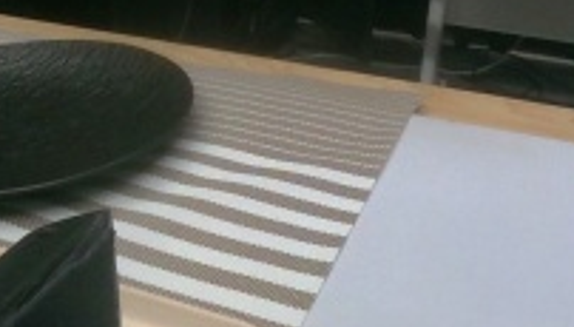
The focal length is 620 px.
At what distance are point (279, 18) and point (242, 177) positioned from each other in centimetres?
187.9

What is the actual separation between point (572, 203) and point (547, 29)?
1469 millimetres

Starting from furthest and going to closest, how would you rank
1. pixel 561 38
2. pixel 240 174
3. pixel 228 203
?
pixel 561 38 > pixel 240 174 > pixel 228 203

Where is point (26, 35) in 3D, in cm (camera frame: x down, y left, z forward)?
(-11.8, 24.1, 59.1)

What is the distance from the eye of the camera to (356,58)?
1.87 meters

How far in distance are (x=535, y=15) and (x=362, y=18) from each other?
470 millimetres

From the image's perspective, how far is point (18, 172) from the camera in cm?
34.2

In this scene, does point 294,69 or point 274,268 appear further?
point 294,69

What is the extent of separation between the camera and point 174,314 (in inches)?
9.96

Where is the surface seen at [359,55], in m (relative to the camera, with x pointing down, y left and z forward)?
(-0.318, -0.217, 1.861)

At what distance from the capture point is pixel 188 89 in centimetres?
40.8

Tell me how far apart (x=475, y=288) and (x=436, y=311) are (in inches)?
1.05

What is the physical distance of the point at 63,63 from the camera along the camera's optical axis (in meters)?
0.46

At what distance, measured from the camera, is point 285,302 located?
0.27m

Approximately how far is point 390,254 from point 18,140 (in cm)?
23.6

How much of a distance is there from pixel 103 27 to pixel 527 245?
1562 mm

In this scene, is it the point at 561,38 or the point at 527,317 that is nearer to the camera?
the point at 527,317

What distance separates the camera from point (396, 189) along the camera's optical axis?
0.35 metres

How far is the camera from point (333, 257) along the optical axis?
0.987 feet

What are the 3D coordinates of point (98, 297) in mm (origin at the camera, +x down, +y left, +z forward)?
(18, 26, 84)

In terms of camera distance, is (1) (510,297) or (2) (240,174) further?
(2) (240,174)

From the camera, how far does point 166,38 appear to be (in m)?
1.73

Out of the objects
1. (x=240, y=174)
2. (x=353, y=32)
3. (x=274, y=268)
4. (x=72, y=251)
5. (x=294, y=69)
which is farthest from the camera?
(x=353, y=32)
